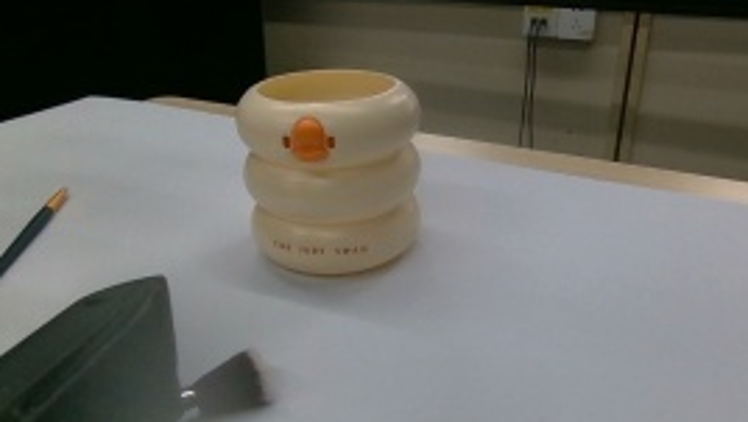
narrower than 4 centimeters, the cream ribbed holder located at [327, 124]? no
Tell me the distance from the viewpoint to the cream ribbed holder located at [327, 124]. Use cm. approx. 30.2 centimeters
